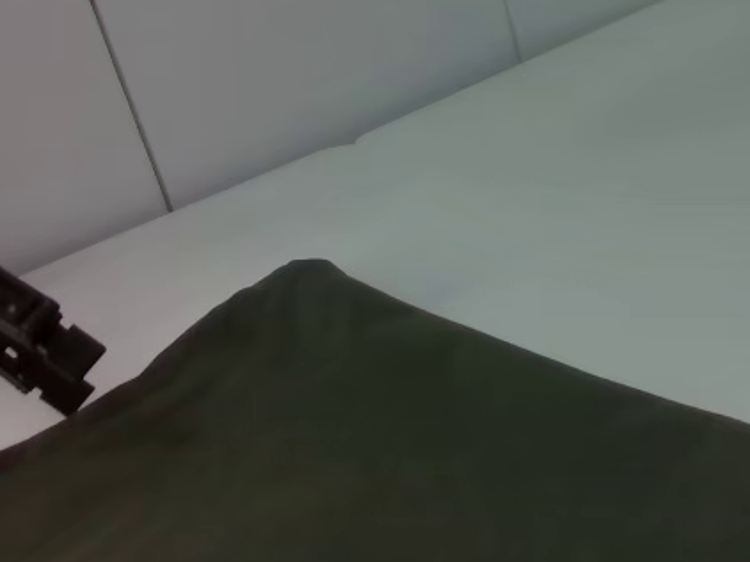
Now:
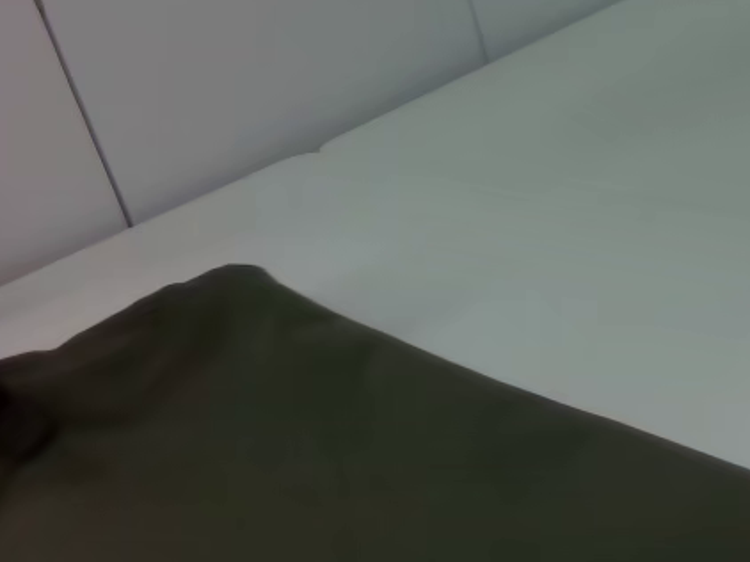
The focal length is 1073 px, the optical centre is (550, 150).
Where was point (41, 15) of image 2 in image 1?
[92, 1]
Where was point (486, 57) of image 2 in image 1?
[518, 57]
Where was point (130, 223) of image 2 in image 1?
[170, 207]
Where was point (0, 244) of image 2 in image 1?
[45, 224]
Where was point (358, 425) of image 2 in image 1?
[401, 398]
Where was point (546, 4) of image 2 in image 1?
[579, 6]
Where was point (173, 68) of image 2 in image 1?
[216, 57]
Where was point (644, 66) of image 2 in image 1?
[676, 67]
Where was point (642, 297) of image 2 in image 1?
[678, 284]
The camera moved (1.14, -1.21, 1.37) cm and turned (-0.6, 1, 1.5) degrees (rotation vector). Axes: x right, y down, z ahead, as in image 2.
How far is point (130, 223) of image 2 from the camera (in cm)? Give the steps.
In image 1: (170, 207)
Lens distortion: small
Without the rotation = (170, 207) rotated by (0.6, -1, -1.5) degrees = (150, 206)
Shift in x = 150 − 130 = 20 px
Pixels from centre = 150 − 550 = -400 px
Depth = (focal length × move right − pixels from centre × move ahead) / shift = (1073 × 1.14 − (-400) × 1.37) / 20 = (1223.22 − (-548)) / 20 = 1771.22 / 20 = 88.6 cm
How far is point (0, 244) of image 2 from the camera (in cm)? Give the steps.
In image 1: (45, 224)
Lens distortion: too large to triangulate
Depth ≈ 82.4 cm
